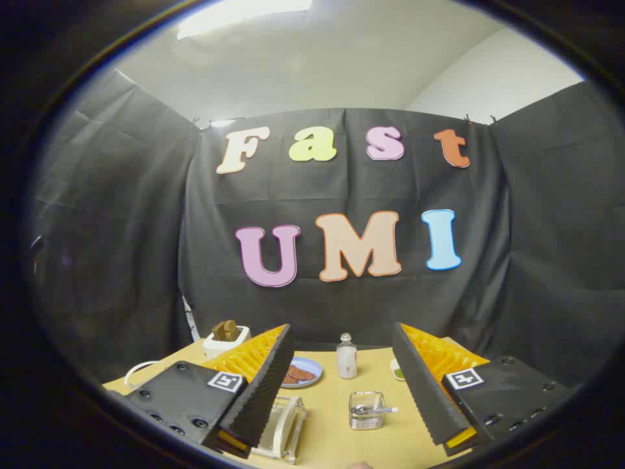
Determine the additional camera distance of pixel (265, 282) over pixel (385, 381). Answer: approx. 41.3 centimetres
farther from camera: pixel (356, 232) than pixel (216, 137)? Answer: no
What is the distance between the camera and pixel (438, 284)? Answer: approx. 78.4 centimetres
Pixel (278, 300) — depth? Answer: approx. 86.5 centimetres
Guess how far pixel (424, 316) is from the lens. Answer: approx. 76.7 centimetres
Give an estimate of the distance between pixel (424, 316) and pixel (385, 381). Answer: approx. 41.8 centimetres
